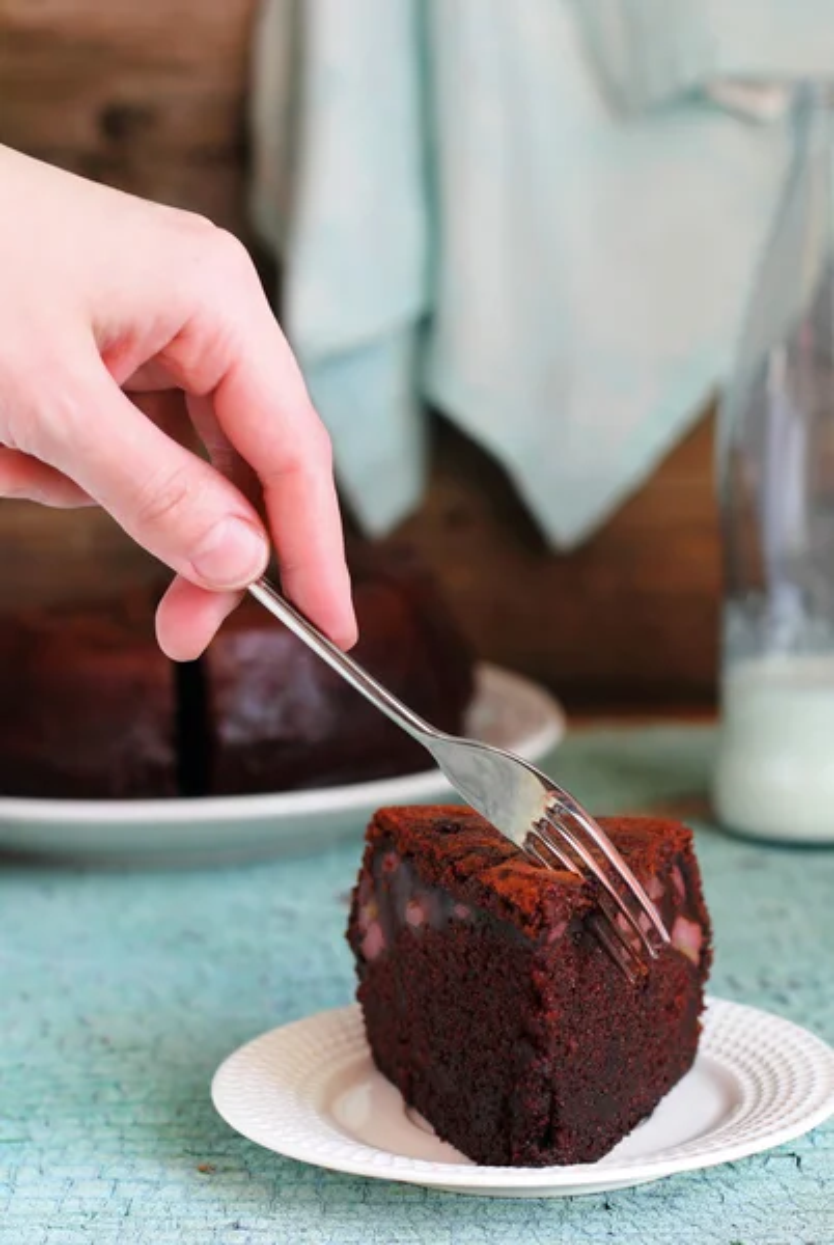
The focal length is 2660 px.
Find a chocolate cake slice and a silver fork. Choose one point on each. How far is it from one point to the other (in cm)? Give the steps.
Chocolate cake slice: at (523, 986), depth ~ 53.1 cm
Silver fork: at (511, 799), depth ~ 54.9 cm
Difference across the image ~ 3.6 cm
Depth difference = 54.9 - 53.1 = 1.8 cm
Distance = sqrt(difference across the image**2 + depth difference**2) = sqrt(3.6**2 + 1.8**2) = 4.0 cm
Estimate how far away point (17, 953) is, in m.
0.70
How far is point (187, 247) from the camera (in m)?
0.53
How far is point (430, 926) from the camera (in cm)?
56.1
